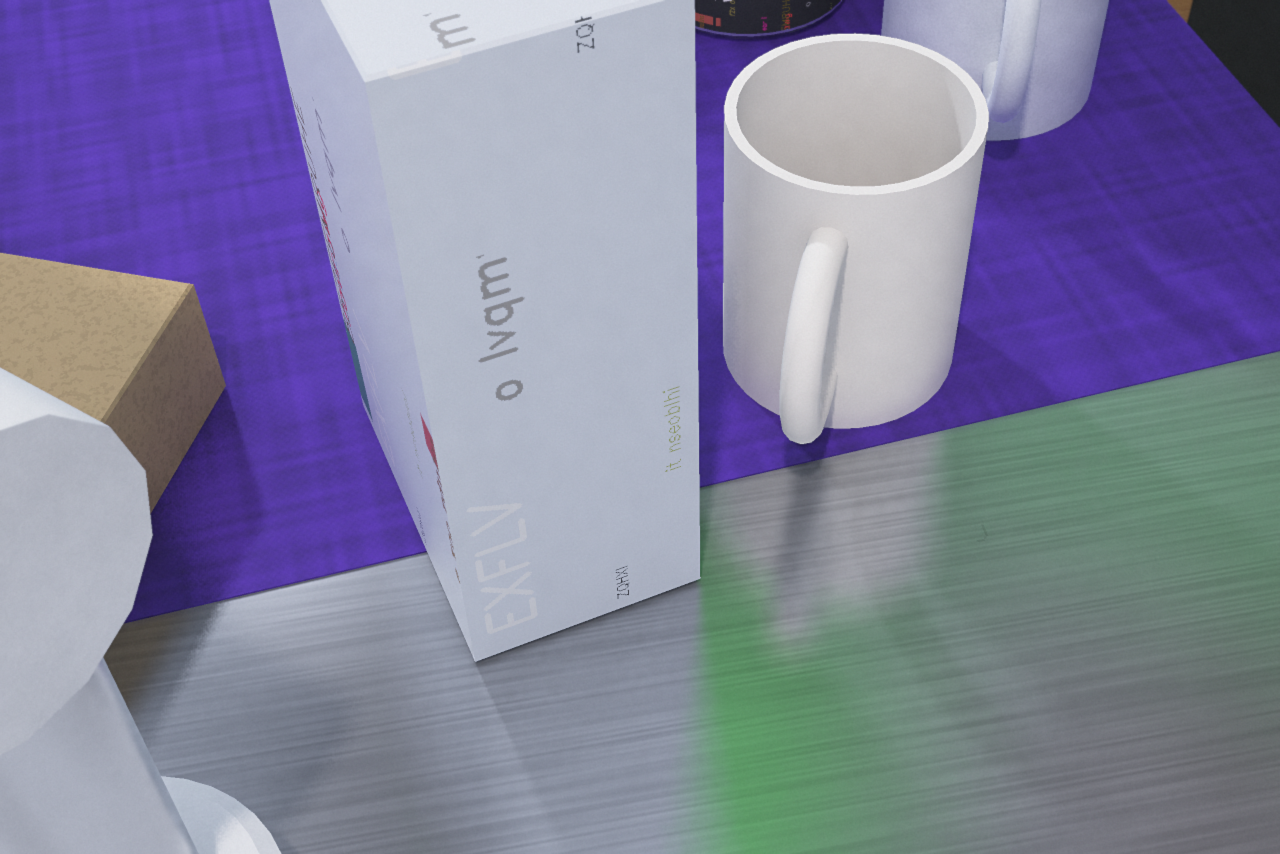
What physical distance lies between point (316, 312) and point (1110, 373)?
0.764 feet

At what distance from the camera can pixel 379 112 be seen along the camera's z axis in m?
0.282

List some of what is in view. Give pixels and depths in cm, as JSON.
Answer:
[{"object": "mug", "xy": [847, 232], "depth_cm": 40.1}]

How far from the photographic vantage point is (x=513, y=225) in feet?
1.024

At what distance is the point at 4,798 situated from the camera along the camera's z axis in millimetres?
254

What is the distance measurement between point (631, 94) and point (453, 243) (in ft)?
0.143

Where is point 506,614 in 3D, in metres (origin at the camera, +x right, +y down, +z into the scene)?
(-0.032, 0.045, 0.397)

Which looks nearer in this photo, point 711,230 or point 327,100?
point 327,100

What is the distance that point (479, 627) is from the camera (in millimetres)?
396

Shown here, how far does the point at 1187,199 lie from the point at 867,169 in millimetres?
118

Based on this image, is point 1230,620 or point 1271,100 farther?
point 1271,100

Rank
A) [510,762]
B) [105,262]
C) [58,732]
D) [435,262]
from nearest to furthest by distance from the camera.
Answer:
[58,732], [435,262], [510,762], [105,262]

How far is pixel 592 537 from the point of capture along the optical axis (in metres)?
0.390

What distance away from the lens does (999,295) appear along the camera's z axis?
19.20 inches

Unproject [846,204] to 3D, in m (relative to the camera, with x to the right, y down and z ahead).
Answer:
(0.050, -0.054, 0.395)

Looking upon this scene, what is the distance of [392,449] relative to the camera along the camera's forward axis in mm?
428

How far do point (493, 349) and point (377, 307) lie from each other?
4.1 cm

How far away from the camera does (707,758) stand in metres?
0.386
